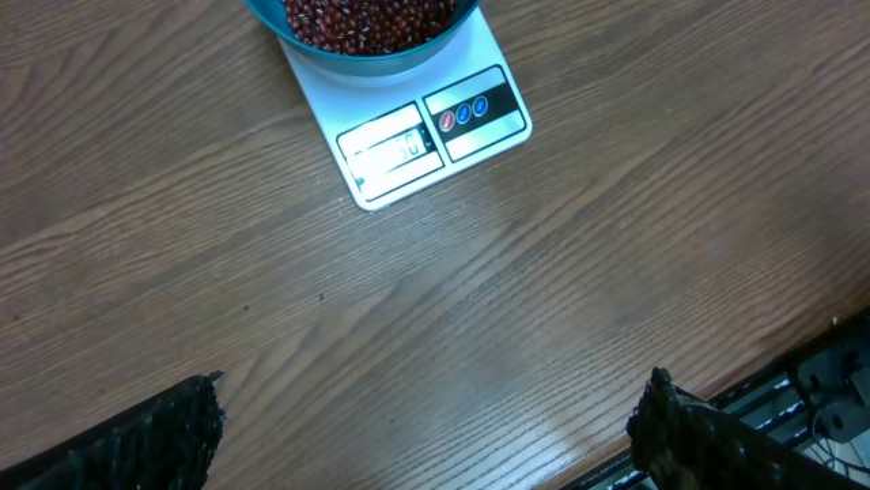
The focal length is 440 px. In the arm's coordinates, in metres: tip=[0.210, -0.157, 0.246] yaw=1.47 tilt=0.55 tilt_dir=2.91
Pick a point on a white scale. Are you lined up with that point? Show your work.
White scale: pixel (415, 123)
Going straight down, the gripper lands at: (409, 317)
Offset right in the picture ≈ 0.002 m
Offset up in the picture ≈ 0.149 m
Picture right, in the arm's axes = (cos(yaw), sin(yaw)) = (cos(1.47), sin(1.47)) = (0.101, 0.995)
Picture up, in the arm's axes = (-sin(yaw), cos(yaw)) = (-0.995, 0.101)
Move = offset right · picture right + offset up · picture up = 0.002 · (0.101, 0.995) + 0.149 · (-0.995, 0.101) = (-0.148, 0.017) m
Target = tip + move = (0.210, -0.157) + (-0.148, 0.017) = (0.062, -0.140) m
Length of the move = √((-0.148)² + 0.017²) = 0.149 m
Lined up (within 0.02 m)? 0.149 ≥ 0.02, so no
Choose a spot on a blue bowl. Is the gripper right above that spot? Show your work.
Blue bowl: pixel (394, 63)
Going straight down, the gripper lands at: (409, 317)
Offset right in the picture ≈ -0.014 m
Offset up in the picture ≈ 0.163 m
Picture right, in the arm's axes = (cos(yaw), sin(yaw)) = (cos(1.47), sin(1.47)) = (0.101, 0.995)
Picture up, in the arm's axes = (-sin(yaw), cos(yaw)) = (-0.995, 0.101)
Move = offset right · picture right + offset up · picture up = -0.014 · (0.101, 0.995) + 0.163 · (-0.995, 0.101) = (-0.164, 0.003) m
Target = tip + move = (0.210, -0.157) + (-0.164, 0.003) = (0.046, -0.154) m
Length of the move = √((-0.164)² + 0.003²) = 0.164 m
Lined up (within 0.02 m)? 0.164 ≥ 0.02, so no
